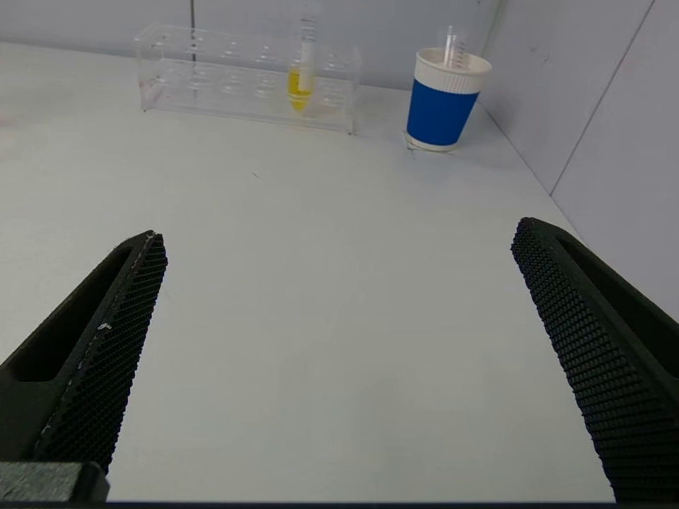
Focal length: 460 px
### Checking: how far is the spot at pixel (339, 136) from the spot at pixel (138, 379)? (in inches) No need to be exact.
14 in.

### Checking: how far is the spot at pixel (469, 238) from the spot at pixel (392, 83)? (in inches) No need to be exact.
15 in.

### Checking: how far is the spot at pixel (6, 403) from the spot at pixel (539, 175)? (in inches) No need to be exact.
21 in.

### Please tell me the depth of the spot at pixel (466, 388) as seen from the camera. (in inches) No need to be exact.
11 in.

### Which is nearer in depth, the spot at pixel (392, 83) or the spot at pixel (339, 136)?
The spot at pixel (339, 136).

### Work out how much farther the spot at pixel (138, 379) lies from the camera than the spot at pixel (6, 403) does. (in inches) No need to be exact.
7 in.

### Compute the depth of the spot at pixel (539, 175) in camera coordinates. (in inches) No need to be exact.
20 in.

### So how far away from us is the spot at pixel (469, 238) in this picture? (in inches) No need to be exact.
16 in.

